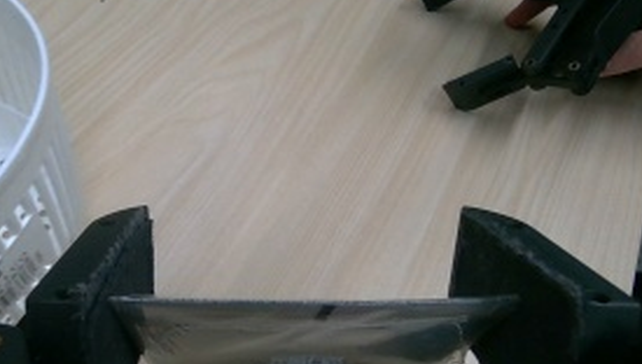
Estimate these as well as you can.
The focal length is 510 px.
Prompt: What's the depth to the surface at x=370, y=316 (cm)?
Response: 6.6 cm

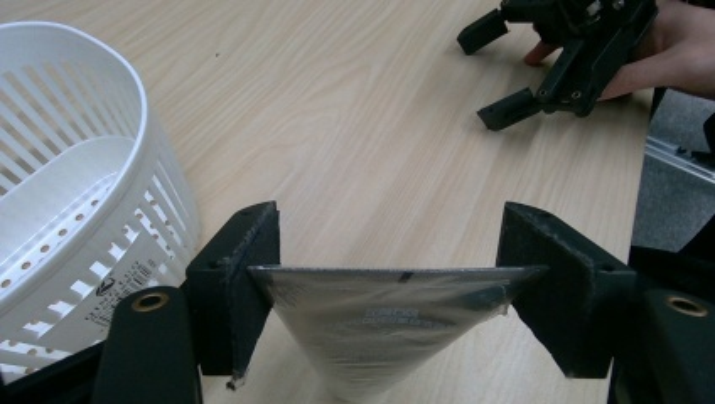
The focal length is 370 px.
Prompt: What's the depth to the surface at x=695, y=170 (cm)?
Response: 113.0 cm

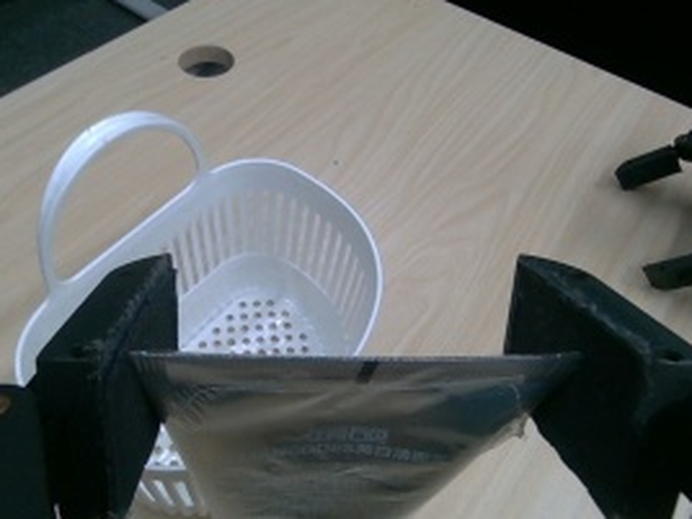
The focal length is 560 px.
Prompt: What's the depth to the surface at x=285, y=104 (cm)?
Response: 46.4 cm

